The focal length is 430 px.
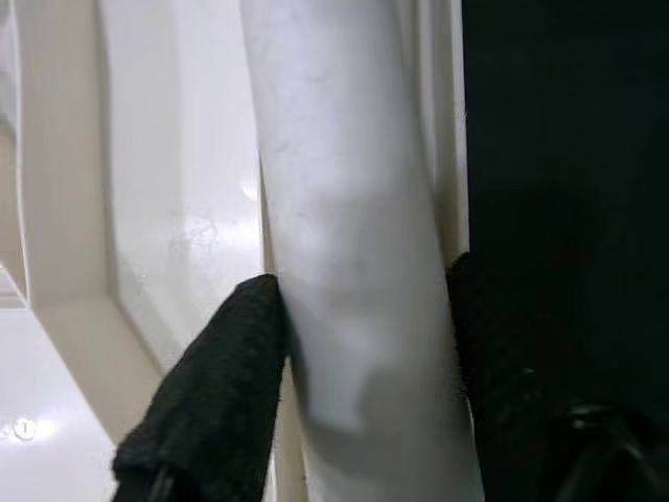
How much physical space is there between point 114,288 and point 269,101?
12.6cm

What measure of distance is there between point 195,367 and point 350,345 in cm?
2.8

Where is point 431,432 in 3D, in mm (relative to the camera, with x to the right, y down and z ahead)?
(18, 34, 79)

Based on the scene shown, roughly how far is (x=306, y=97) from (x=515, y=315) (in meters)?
0.054

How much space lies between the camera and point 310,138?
0.262 feet

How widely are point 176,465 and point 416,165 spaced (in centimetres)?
6.5

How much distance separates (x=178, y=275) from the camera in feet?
0.548

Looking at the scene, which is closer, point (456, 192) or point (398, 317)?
point (398, 317)

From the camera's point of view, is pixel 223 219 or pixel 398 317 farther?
pixel 223 219

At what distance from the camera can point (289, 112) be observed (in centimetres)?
8.1

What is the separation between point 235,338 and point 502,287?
0.050 m

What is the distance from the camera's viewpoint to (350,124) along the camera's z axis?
7.9 centimetres

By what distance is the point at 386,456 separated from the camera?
79 mm

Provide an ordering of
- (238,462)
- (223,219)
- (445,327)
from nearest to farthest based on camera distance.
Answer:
(238,462), (445,327), (223,219)

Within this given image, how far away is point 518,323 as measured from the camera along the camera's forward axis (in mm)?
70

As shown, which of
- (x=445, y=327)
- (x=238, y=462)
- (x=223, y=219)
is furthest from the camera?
(x=223, y=219)

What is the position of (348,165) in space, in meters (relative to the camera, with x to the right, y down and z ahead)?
(0.002, -0.016, 0.079)

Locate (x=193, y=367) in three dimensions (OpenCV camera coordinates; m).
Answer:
(-0.023, 0.019, 0.067)

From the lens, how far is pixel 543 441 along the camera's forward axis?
57 millimetres

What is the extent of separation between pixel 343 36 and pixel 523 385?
6.8cm

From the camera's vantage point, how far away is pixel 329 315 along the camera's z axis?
0.264ft

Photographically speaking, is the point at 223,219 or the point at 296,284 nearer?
the point at 296,284

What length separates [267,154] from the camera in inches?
3.47
